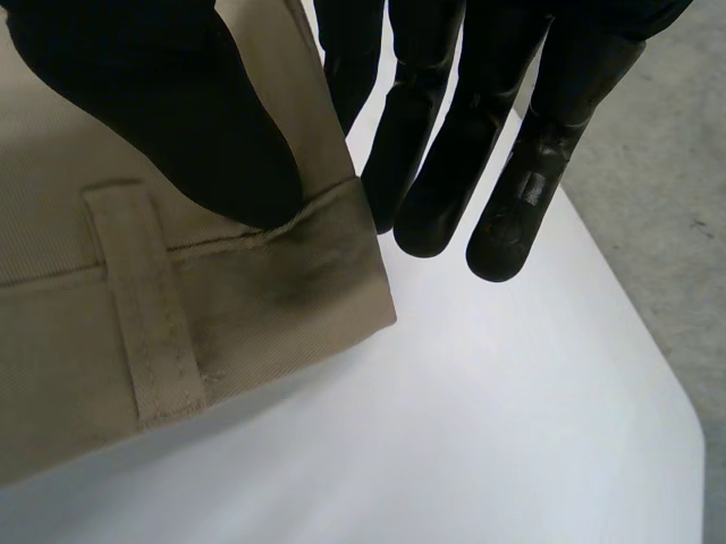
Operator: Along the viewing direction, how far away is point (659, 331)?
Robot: Looking through the camera, point (659, 331) is about 57 cm away.
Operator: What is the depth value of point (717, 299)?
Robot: In this image, the depth of point (717, 299) is roughly 53 cm.
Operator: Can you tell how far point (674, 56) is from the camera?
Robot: Point (674, 56) appears at a camera distance of 49 cm.
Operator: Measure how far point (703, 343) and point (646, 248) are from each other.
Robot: Point (703, 343) and point (646, 248) are 14 cm apart.
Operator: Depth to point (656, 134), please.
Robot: Point (656, 134) is at a depth of 52 cm.
